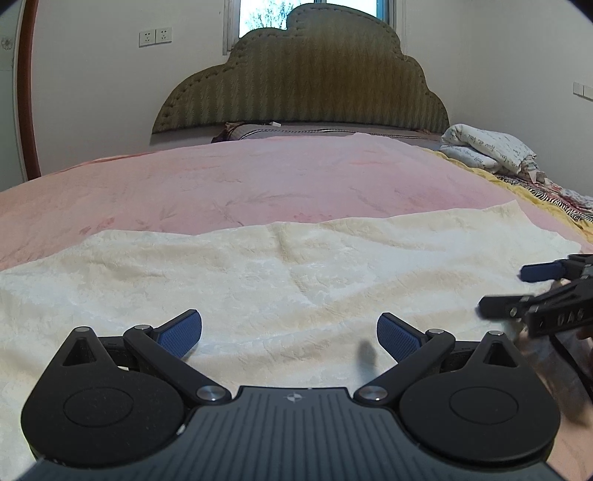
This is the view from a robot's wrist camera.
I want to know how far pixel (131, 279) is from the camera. 0.203 m
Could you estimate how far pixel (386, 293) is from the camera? 0.206 m
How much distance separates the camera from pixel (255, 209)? 0.320 m
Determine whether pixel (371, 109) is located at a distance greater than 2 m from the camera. no
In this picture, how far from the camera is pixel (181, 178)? 0.417 m
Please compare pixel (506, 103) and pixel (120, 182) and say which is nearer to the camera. pixel (120, 182)
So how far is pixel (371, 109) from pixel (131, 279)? 1.767 m
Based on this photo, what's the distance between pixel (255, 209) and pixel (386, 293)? 0.183 m
